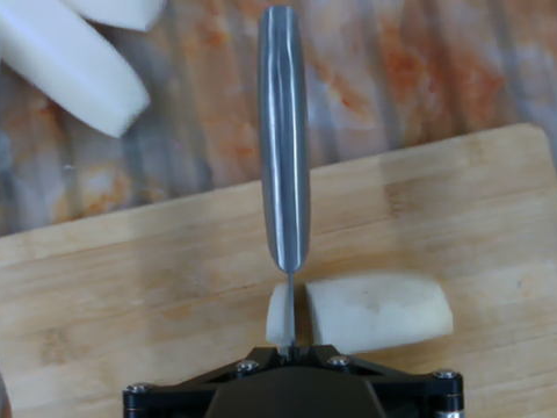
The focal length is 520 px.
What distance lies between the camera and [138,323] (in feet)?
1.004

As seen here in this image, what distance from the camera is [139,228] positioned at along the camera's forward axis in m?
0.311

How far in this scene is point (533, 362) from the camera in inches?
11.44

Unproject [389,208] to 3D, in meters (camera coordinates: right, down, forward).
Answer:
(0.065, 0.000, 0.304)

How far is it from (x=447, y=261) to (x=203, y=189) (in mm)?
153

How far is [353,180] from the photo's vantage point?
30.7 cm

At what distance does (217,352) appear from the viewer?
0.301 metres

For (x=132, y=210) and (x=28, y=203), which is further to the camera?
(x=28, y=203)

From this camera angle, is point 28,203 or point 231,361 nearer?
point 231,361

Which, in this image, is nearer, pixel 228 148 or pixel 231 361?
pixel 231 361

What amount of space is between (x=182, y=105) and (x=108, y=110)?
1.79 inches

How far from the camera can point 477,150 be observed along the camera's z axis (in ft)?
0.999

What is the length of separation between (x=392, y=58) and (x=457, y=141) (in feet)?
0.223

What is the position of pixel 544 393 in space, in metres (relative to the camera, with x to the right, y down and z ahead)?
(0.150, 0.103, 0.289)

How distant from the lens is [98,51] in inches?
12.51

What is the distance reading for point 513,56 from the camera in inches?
12.80

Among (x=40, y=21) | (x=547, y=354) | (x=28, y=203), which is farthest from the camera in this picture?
(x=28, y=203)

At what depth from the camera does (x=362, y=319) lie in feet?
0.890

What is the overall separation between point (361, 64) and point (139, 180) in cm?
15.7

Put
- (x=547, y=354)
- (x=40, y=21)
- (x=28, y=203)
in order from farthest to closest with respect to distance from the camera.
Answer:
(x=28, y=203) → (x=40, y=21) → (x=547, y=354)

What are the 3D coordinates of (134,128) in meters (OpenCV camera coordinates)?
(-0.091, -0.051, 0.334)

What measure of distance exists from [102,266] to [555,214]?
0.264 metres
